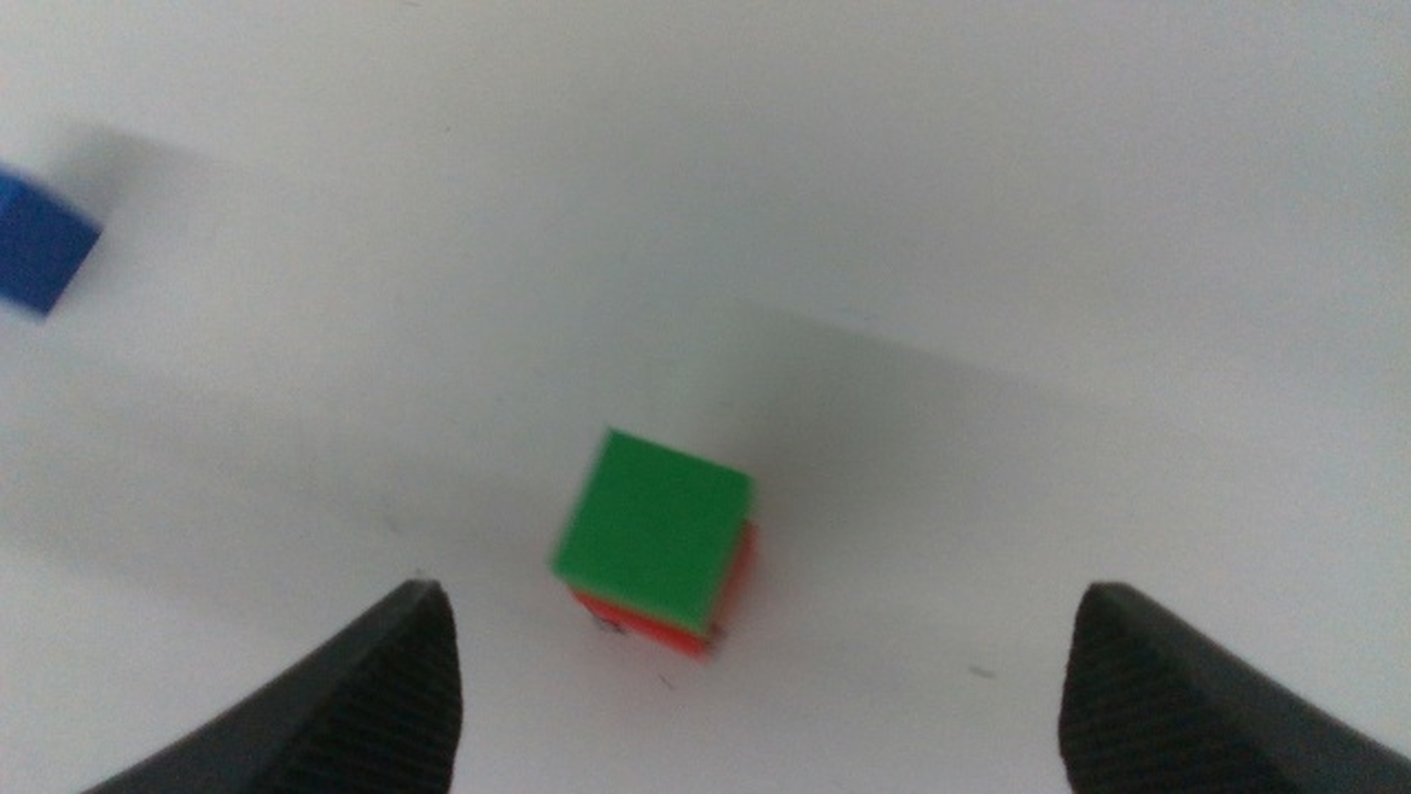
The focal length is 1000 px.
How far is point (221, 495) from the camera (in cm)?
42.1
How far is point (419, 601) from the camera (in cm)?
10.8
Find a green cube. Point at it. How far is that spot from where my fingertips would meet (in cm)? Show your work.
Where the fingertips would meet: pixel (761, 660), depth: about 11.9 cm
Green cube: pixel (651, 521), depth: about 30.0 cm
Forward = object depth - fingertip depth = 30.0 - 11.9 = 18.1 cm
Right of the fingertips: about -2.3 cm
Down from the fingertips: about 0.7 cm
Distance = sqrt(forward^2 + right^2 + down^2) = sqrt(18.1^2 + (-2.3)^2 + 0.7^2) = 18.3 cm
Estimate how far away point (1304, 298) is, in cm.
42.2
